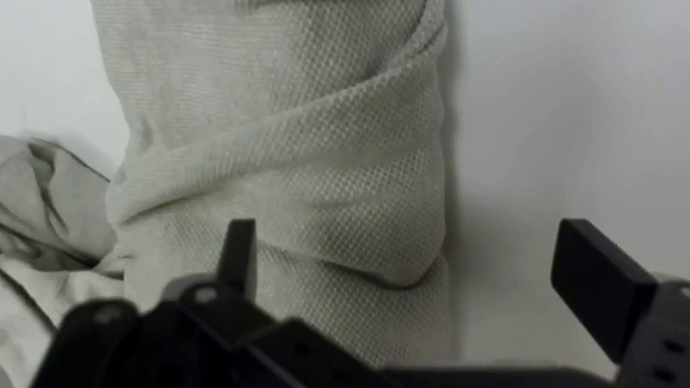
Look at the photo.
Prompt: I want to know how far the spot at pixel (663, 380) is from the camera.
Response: 8.9 cm

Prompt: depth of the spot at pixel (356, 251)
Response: 22.5 cm

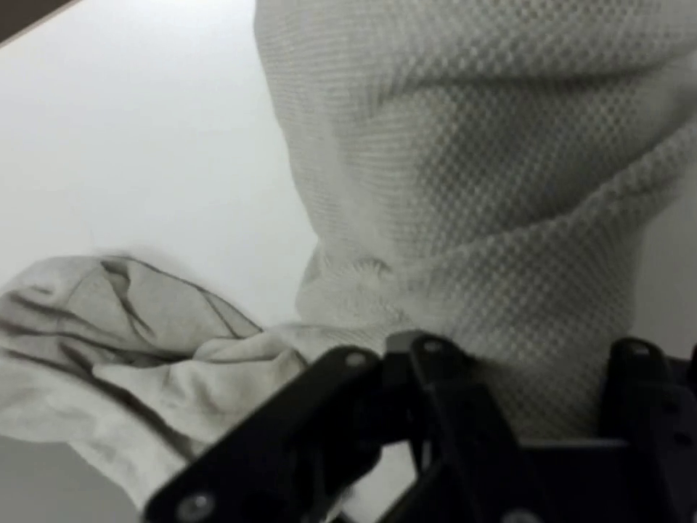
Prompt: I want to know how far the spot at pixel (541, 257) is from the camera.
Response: 10.9 cm

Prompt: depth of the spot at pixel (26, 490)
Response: 131.5 cm

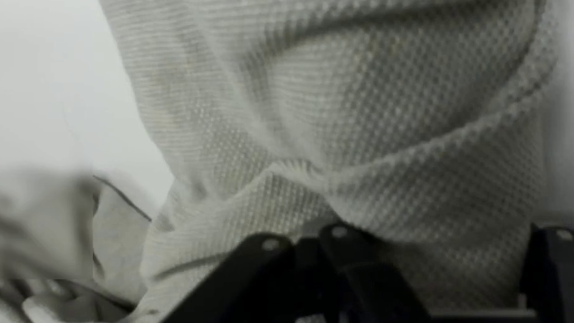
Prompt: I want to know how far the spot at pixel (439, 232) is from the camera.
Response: 11.9 cm

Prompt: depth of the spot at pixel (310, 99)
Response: 11.8 cm

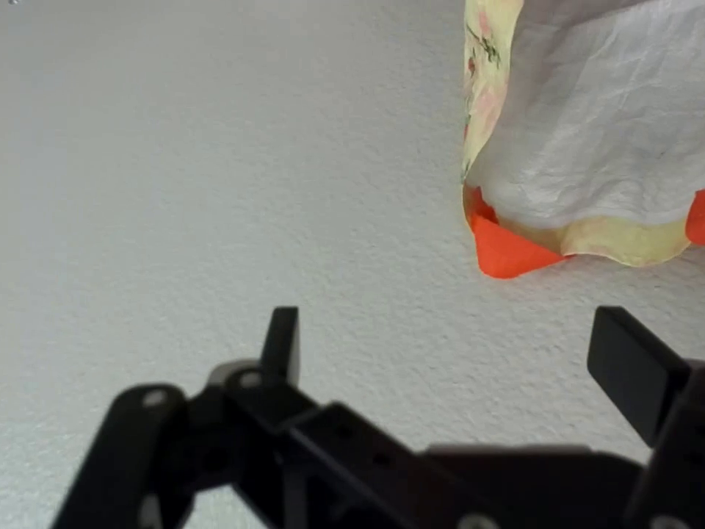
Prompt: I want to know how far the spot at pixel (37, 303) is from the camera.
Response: 59.7 cm

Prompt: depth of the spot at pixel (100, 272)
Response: 57.1 cm

